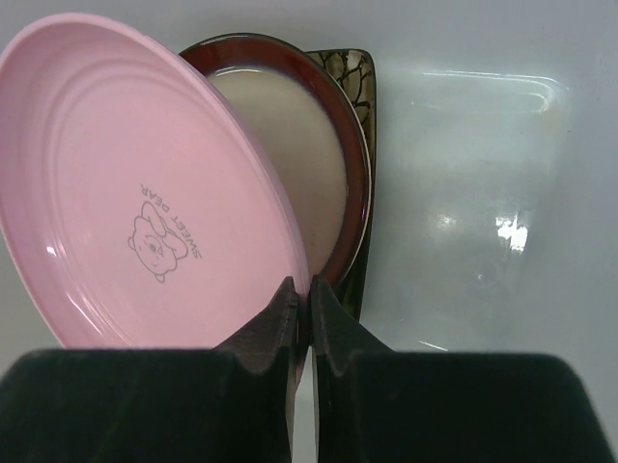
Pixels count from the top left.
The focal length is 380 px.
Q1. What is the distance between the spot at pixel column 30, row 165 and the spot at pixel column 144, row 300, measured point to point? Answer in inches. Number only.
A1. 3.7

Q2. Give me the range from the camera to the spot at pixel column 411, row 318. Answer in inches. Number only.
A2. 9.8

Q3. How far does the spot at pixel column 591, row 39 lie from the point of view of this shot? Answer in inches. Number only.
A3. 7.8

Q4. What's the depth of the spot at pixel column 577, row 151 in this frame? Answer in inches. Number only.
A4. 8.0

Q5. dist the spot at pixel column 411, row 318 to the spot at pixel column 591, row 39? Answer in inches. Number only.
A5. 7.3

